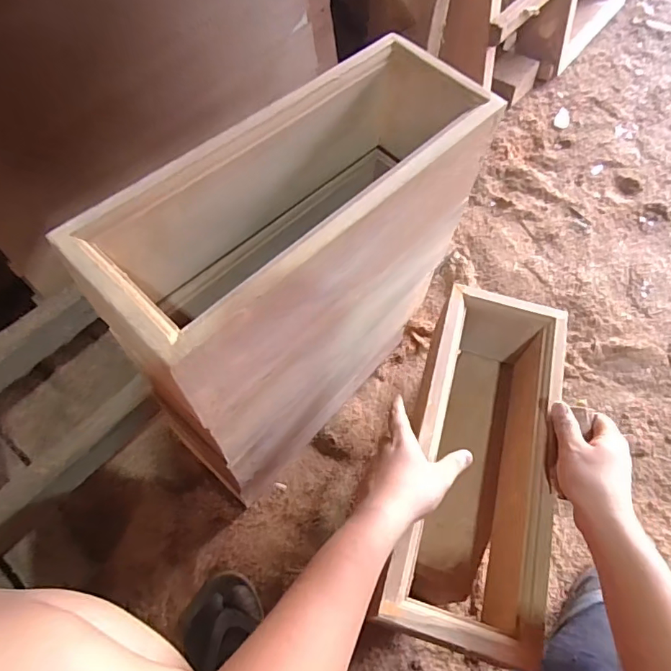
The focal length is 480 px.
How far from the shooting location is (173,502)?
28.34 inches

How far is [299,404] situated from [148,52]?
0.639 metres

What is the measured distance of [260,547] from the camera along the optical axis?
0.712 meters

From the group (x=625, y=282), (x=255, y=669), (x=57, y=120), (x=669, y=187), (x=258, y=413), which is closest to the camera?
(x=255, y=669)

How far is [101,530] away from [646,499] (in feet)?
2.718

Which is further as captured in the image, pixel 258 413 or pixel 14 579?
pixel 14 579

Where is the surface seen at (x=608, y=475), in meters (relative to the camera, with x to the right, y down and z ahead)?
(0.255, 0.131, 0.447)

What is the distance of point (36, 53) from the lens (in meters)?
0.644

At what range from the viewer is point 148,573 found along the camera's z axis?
674 millimetres

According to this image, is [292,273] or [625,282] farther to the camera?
[625,282]

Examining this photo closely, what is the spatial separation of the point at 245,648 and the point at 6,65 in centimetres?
72.0

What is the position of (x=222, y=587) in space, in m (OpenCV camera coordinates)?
(-0.153, 0.343, 0.651)

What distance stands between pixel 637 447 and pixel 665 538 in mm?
139

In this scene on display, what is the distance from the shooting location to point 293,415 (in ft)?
1.924

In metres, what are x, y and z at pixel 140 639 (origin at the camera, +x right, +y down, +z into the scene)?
(-0.159, 0.248, 0.390)

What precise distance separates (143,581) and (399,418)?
0.446 m

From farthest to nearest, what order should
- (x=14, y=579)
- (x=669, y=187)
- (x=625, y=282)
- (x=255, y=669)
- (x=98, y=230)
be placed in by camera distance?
(x=669, y=187) > (x=625, y=282) > (x=14, y=579) > (x=98, y=230) > (x=255, y=669)

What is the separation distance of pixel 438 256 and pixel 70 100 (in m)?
0.590

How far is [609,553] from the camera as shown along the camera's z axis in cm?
41.5

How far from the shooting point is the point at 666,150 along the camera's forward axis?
116.5 cm

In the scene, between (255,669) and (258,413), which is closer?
(255,669)

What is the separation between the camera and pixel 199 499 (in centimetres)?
72.7

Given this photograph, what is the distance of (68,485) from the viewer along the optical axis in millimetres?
565
